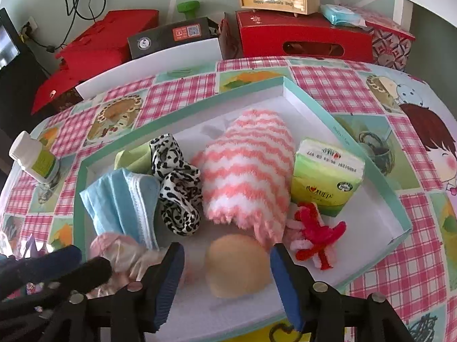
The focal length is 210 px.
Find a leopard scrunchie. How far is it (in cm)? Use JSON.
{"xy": [178, 191], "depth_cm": 14.5}
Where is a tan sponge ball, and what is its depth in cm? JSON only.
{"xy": [238, 268], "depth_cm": 11.9}
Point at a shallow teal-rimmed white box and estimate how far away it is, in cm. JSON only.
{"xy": [399, 211], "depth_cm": 13.0}
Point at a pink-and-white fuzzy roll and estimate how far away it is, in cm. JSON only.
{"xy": [248, 178], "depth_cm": 13.7}
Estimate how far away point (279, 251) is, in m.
0.09
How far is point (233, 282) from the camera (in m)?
0.12
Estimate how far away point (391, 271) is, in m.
0.13
